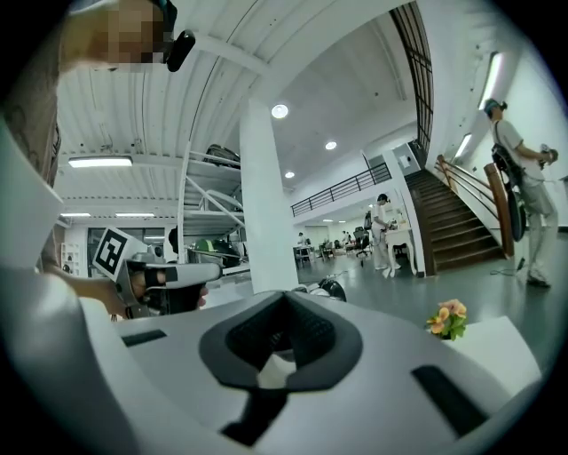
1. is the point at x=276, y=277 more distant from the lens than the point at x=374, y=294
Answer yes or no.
no
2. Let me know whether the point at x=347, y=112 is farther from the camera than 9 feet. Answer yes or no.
yes
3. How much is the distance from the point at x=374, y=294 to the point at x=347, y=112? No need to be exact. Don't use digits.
twenty feet
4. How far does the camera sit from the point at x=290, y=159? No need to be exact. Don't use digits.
twenty-two feet
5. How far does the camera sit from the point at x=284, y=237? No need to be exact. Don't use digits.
three feet
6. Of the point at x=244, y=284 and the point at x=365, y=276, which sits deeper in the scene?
the point at x=365, y=276
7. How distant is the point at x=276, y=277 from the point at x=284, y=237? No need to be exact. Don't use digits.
one foot
